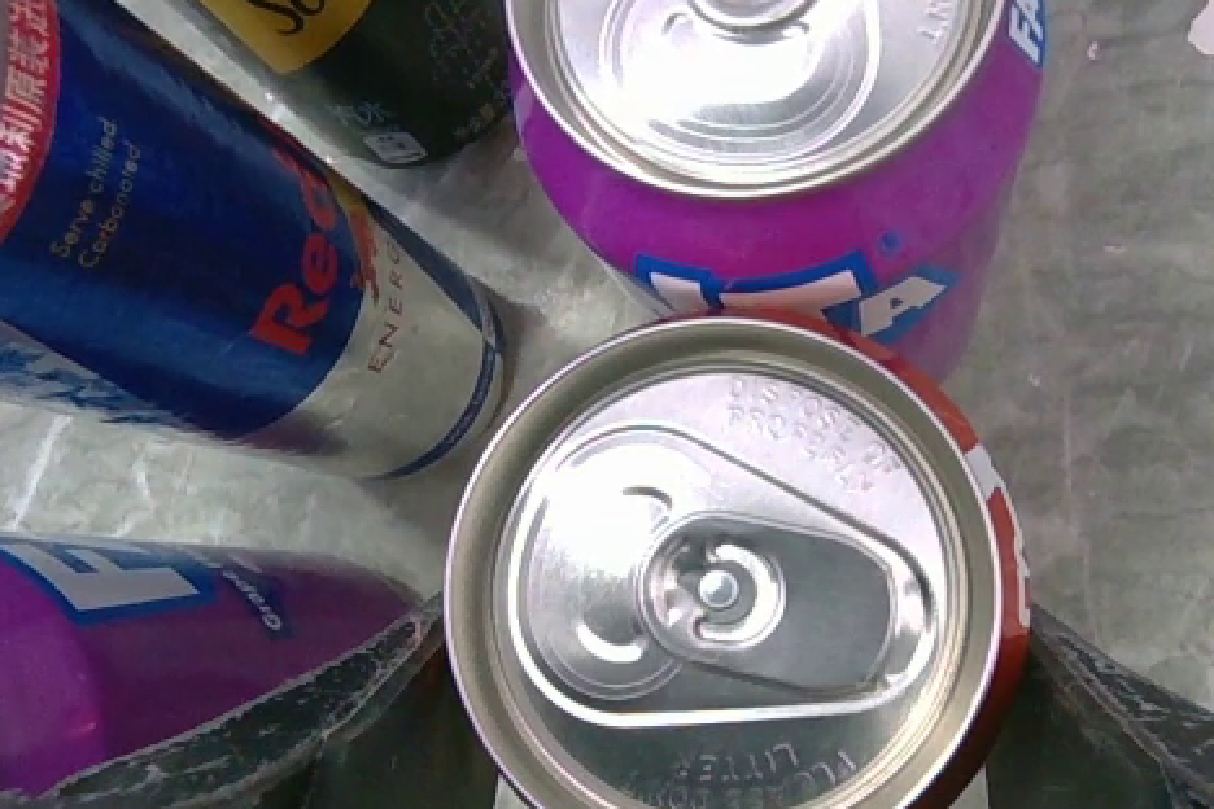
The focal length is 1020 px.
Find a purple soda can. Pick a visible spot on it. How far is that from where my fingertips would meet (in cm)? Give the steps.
Where the fingertips would meet: at (768, 609), depth ≈ 14.9 cm
Purple soda can: at (782, 53), depth ≈ 10.4 cm
Ahead = object depth - fingertip depth = 10.4 - 14.9 = -4.5 cm
Right of the fingertips ≈ 0.1 cm
Down from the fingertips ≈ -6.3 cm
Straight-line distance = √(ahead² + right² + down²) = √((-4.5)² + 0.1² + (-6.3)²) = 7.7 cm
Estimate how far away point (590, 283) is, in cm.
22.6
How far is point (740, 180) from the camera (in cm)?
10.5
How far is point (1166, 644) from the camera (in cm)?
20.2
